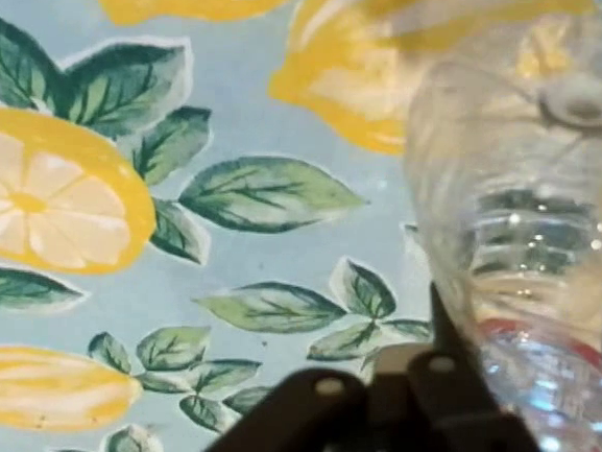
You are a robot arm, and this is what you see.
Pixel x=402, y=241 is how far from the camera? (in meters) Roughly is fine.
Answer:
Approximately 0.26 meters
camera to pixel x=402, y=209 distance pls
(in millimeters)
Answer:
Approximately 250 millimeters
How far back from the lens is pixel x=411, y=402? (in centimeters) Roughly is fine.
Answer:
Approximately 12 centimeters
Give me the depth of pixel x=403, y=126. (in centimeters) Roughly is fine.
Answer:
Approximately 23 centimeters
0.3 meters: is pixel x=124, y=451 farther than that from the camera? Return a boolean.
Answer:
True
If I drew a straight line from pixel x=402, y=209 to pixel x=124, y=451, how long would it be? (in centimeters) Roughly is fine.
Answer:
Approximately 22 centimeters
